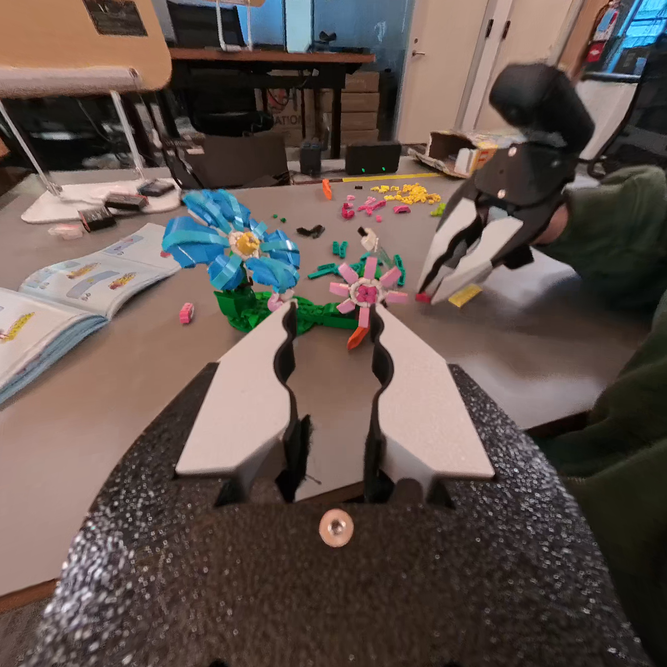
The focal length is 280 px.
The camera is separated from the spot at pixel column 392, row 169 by 0.664 metres.
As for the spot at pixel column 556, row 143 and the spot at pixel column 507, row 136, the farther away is the spot at pixel column 507, row 136.
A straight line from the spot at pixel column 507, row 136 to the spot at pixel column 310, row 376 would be 0.830 metres long.
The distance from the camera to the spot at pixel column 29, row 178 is 0.569 metres.
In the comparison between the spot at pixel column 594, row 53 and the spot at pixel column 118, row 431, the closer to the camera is the spot at pixel column 118, row 431.
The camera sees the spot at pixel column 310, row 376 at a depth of 0.241 metres.
